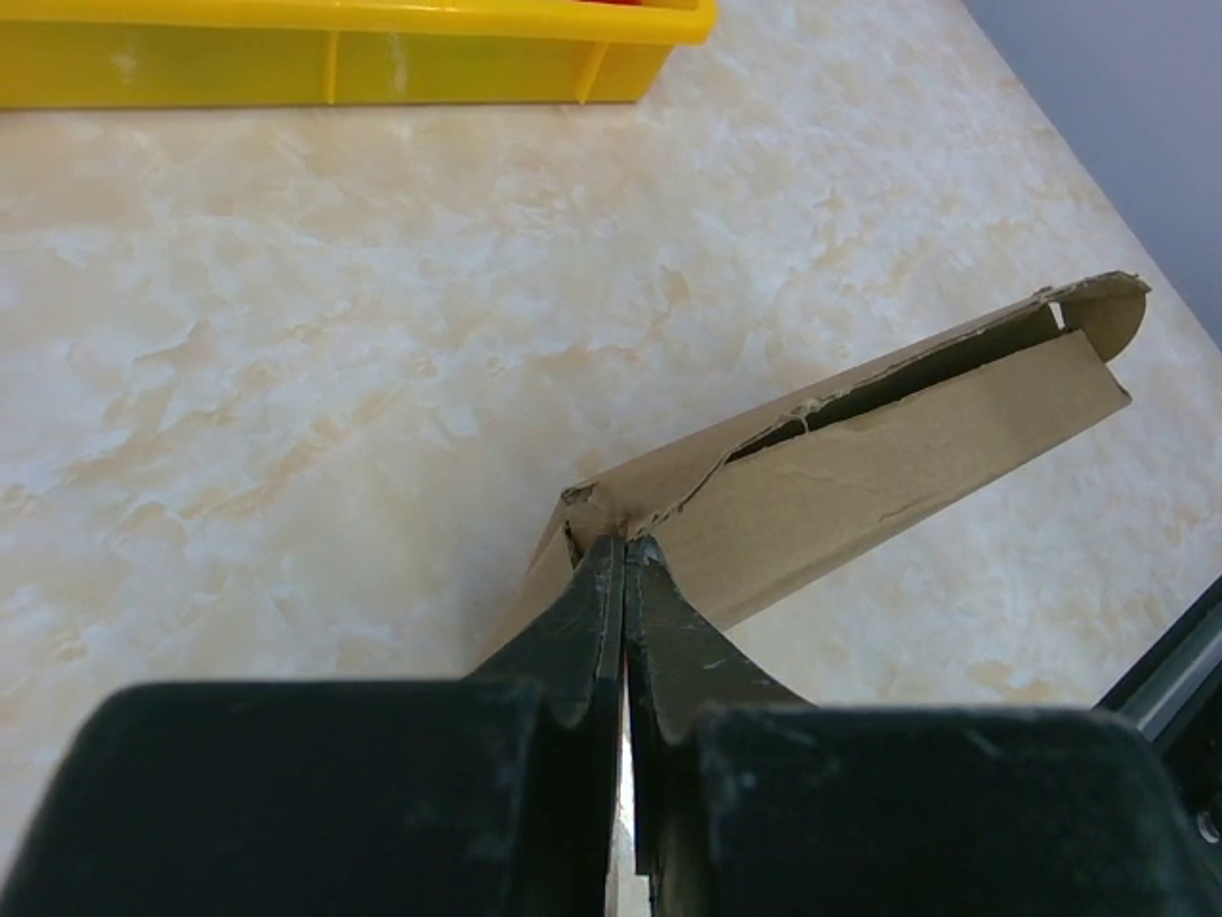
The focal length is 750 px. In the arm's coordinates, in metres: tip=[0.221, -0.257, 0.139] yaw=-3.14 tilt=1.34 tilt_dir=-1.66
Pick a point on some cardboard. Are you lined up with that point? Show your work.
Cardboard: pixel (770, 497)
Where the gripper would land, going straight down: (485, 667)
Gap right in the image: about 0.034 m
Gap up in the image: about 0.018 m
Image right, in the arm's axes = (cos(yaw), sin(yaw)) = (cos(-3.14), sin(-3.14)) = (-1.000, -0.002)
Image up, in the arm's axes = (-sin(yaw), cos(yaw)) = (0.002, -1.000)
Move = gap right * image right + gap up * image up = 0.034 * (-1.000, -0.002) + 0.018 * (0.002, -1.000) = (-0.034, -0.018) m
New position = tip + move = (0.221, -0.257) + (-0.034, -0.018) = (0.187, -0.275) m
Distance to move = sqrt((-0.034)^2 + (-0.018)^2) = 0.038 m
Lined up (within 0.02 m)? 0.038 >= 0.02, so no
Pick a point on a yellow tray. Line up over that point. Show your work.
Yellow tray: pixel (69, 52)
Where the gripper would land, going straight down: (485, 667)
Gap right in the image: about -0.172 m
Gap up in the image: about 0.192 m
Image right, in the arm's axes = (cos(yaw), sin(yaw)) = (cos(-3.14), sin(-3.14)) = (-1.000, -0.002)
Image up, in the arm's axes = (-sin(yaw), cos(yaw)) = (0.002, -1.000)
Move = gap right * image right + gap up * image up = -0.172 * (-1.000, -0.002) + 0.192 * (0.002, -1.000) = (0.172, -0.192) m
New position = tip + move = (0.221, -0.257) + (0.172, -0.192) = (0.393, -0.449) m
Distance to move = sqrt(0.172^2 + (-0.192)^2) = 0.258 m
Already lined up (within 0.02 m)? 0.258 >= 0.02, so no
